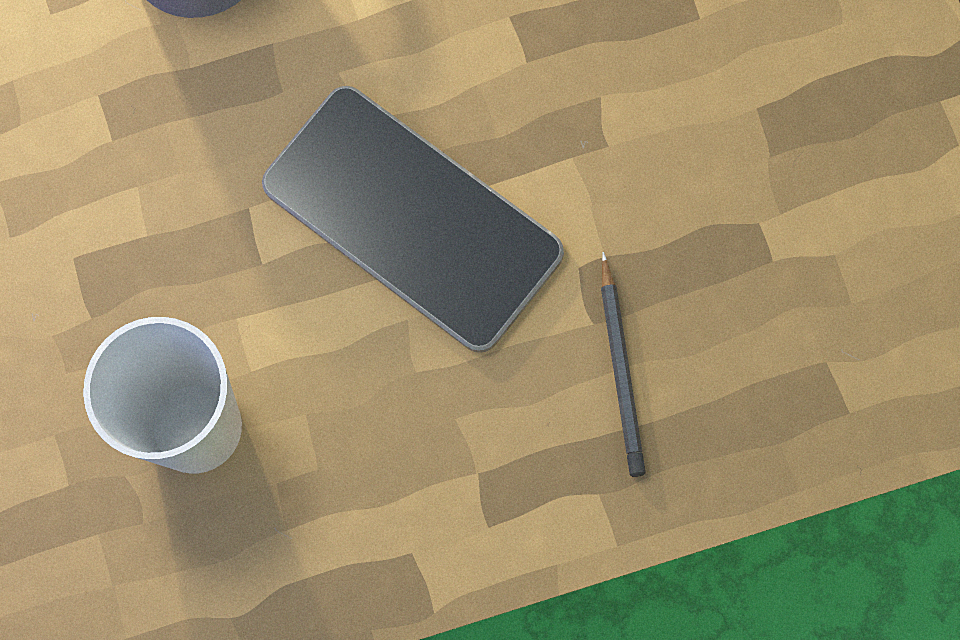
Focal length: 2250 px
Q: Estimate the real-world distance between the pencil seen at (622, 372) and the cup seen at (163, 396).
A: 9.2 inches
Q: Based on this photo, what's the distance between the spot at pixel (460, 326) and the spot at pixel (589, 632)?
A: 27.7 inches
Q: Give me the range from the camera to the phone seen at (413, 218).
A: 45.8 inches
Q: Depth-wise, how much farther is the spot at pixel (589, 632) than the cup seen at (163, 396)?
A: 25.6 inches
